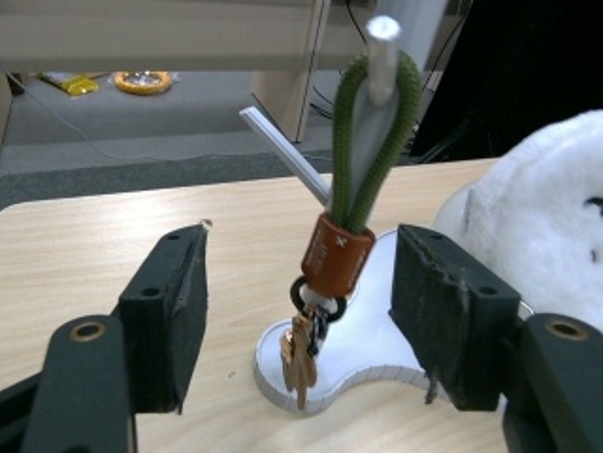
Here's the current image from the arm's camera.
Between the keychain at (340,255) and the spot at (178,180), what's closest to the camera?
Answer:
The keychain at (340,255)
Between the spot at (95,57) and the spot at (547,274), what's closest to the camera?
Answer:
The spot at (547,274)
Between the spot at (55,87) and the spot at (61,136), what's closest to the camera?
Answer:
The spot at (61,136)
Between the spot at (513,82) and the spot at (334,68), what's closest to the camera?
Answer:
The spot at (513,82)
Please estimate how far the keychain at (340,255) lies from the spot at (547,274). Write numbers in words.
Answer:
Fourteen centimetres
